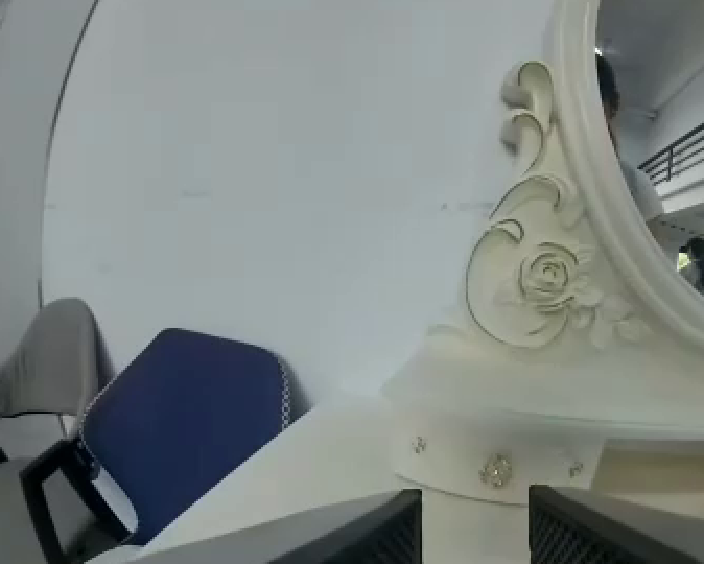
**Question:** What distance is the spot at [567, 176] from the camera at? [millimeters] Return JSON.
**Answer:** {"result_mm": 262}

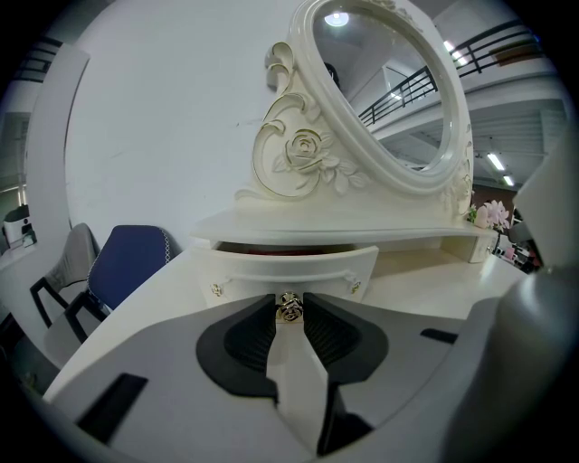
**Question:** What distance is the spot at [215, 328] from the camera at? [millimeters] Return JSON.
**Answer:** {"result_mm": 53}

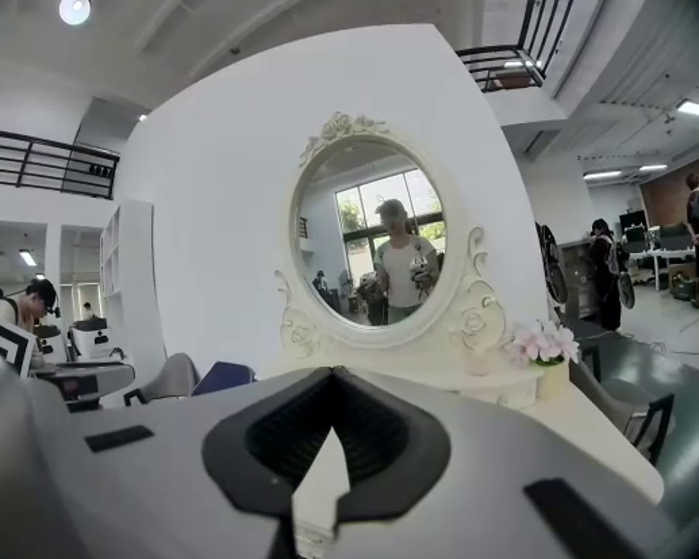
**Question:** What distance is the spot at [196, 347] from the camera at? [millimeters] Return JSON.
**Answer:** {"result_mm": 933}

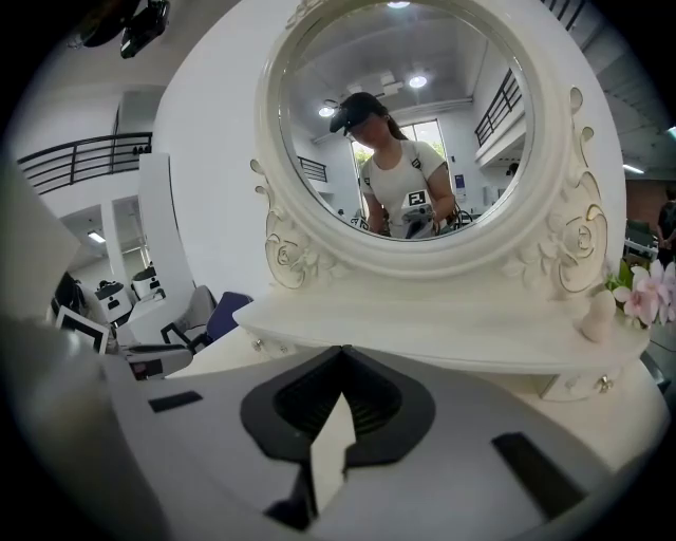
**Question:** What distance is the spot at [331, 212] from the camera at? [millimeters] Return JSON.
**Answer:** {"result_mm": 272}

